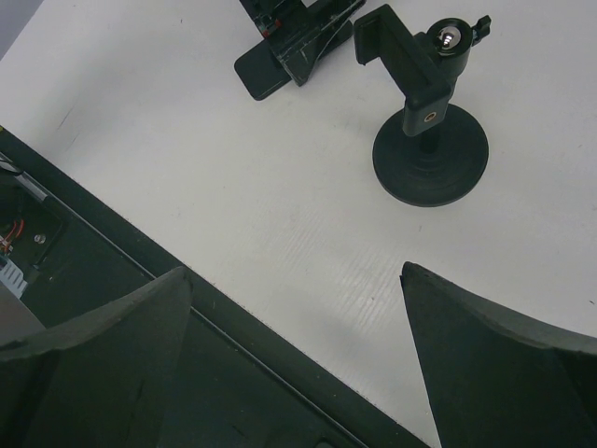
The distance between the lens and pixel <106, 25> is 21.5 in.
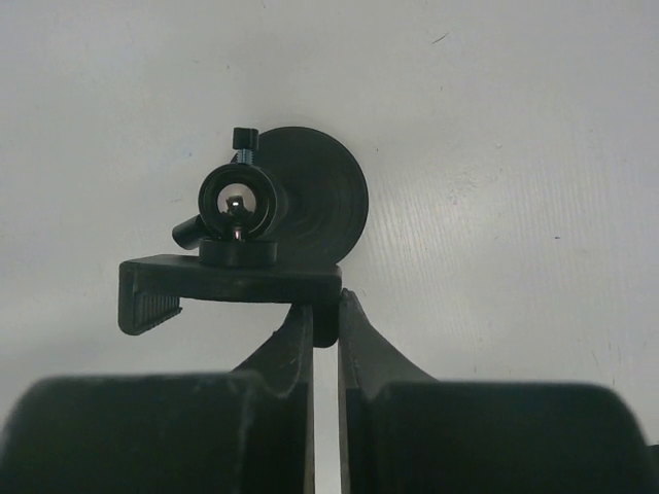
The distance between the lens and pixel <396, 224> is 12.1 in.
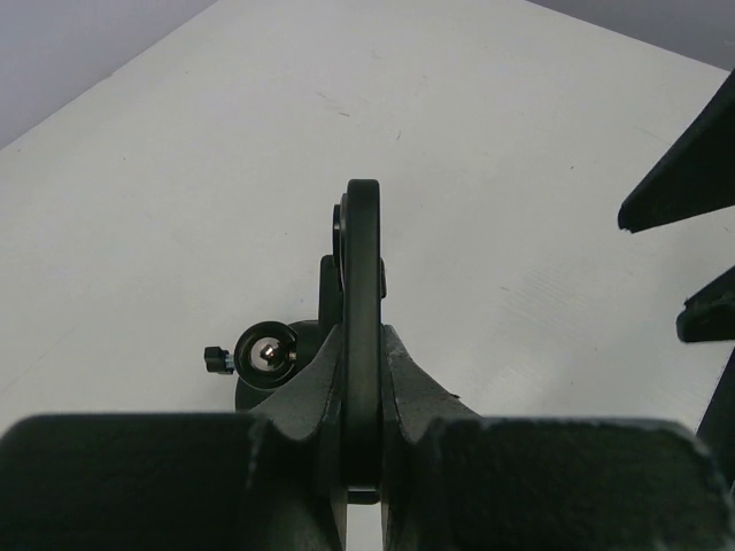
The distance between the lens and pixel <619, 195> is 16.3 in.
